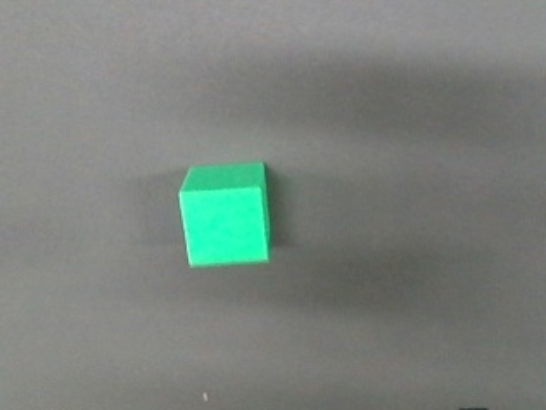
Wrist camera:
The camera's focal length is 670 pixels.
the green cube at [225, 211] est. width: 3.7 centimetres.
